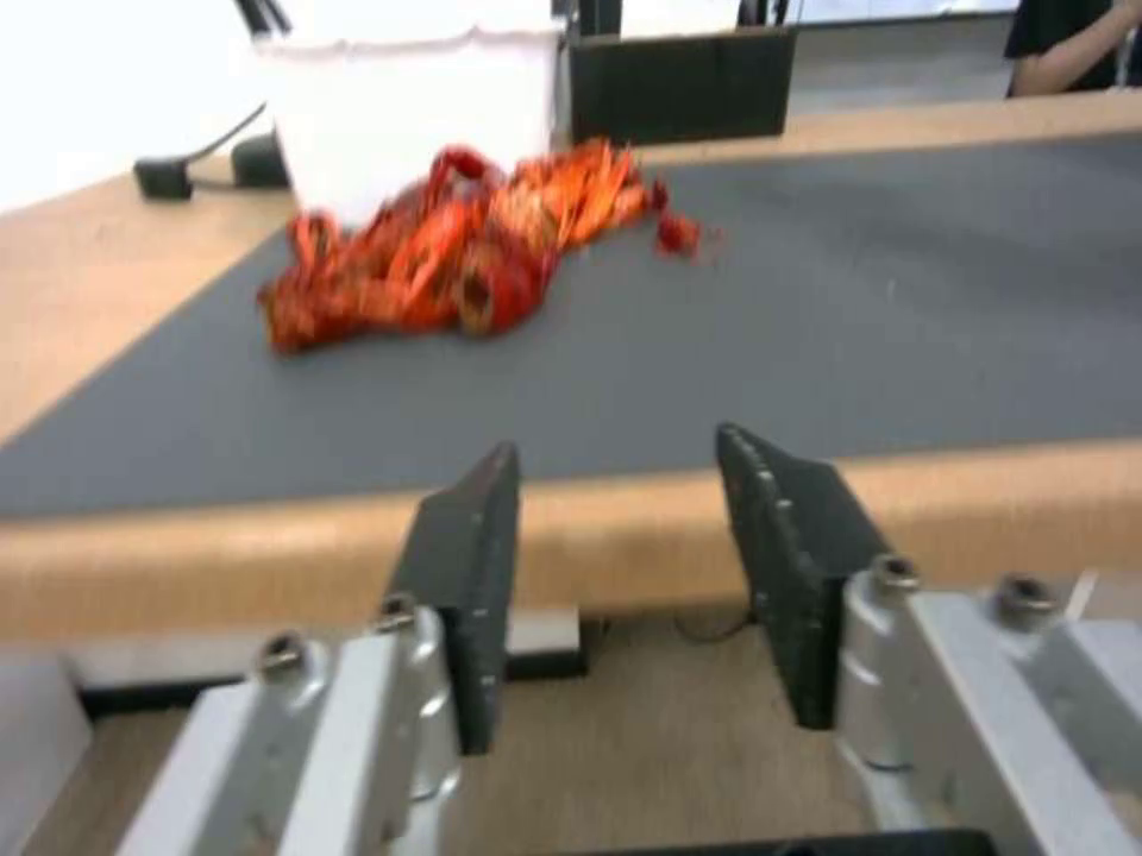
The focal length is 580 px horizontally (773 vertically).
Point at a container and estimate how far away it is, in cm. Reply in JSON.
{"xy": [366, 111], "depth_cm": 33.8}
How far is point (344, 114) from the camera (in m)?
0.34
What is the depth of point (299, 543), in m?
0.16
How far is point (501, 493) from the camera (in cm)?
11.1
